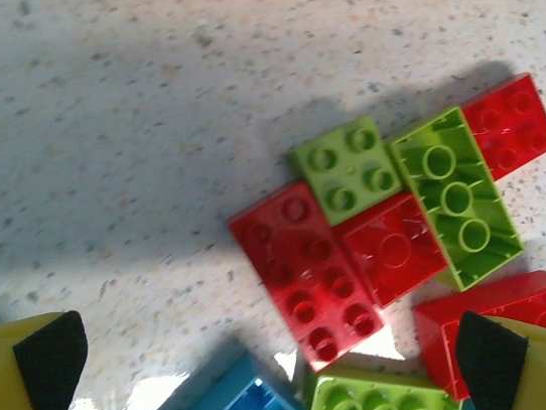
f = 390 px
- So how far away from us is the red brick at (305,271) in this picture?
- Around 141 mm
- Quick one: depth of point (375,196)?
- Around 144 mm
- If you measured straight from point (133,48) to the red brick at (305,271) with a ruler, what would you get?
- Around 105 mm
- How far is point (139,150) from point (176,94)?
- Around 26 mm
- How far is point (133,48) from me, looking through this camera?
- Around 144 mm
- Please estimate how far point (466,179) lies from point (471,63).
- Around 56 mm
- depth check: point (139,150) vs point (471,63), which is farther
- Point (471,63)
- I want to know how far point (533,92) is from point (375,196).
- Around 83 mm
